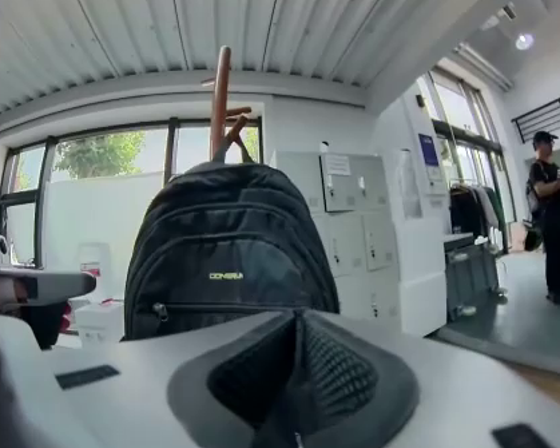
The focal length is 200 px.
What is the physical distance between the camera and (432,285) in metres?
1.387

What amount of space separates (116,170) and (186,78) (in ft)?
3.800

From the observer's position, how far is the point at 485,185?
2823 mm

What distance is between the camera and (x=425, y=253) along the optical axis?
4.673 ft

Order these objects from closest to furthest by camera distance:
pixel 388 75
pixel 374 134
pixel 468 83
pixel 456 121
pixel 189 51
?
pixel 189 51 < pixel 388 75 < pixel 374 134 < pixel 456 121 < pixel 468 83

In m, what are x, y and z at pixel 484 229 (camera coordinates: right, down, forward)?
(2.653, 0.111, 1.873)

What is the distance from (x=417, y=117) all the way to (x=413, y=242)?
2.057 meters

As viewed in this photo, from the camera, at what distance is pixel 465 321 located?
1266 mm

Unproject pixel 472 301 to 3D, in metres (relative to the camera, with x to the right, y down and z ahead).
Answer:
(1.961, 0.850, 1.488)

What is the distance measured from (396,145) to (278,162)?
167.9cm

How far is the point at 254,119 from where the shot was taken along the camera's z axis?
81.12 inches

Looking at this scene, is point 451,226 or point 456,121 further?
point 456,121

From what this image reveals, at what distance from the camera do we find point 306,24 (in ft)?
3.912

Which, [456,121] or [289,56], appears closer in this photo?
[289,56]

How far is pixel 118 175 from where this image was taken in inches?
70.05

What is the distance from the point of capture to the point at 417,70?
4.231 feet

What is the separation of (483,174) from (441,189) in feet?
7.262
